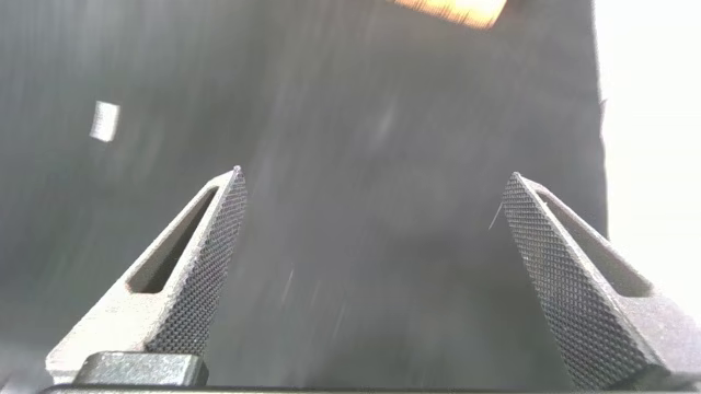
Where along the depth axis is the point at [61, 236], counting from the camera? 27.7 cm
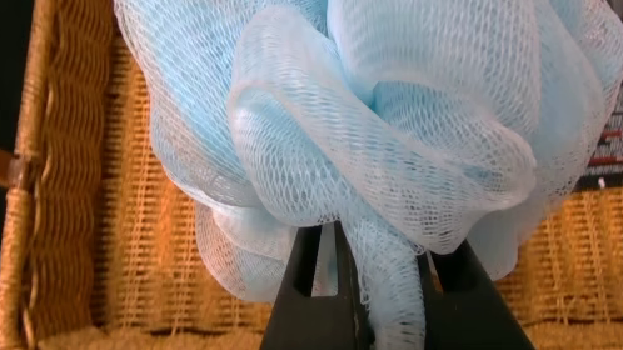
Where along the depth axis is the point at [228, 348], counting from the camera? 21.0 cm
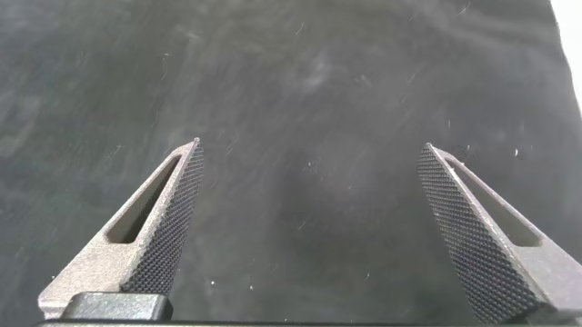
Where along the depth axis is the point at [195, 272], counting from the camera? 17.2 cm
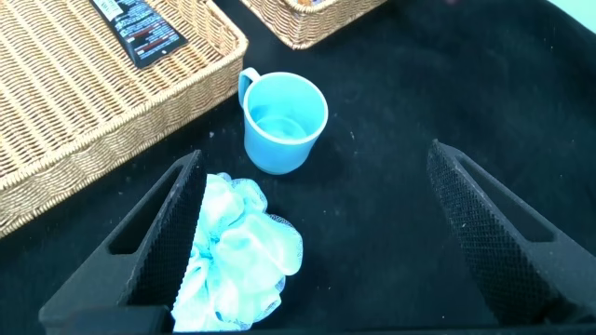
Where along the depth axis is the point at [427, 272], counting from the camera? 32.9 cm
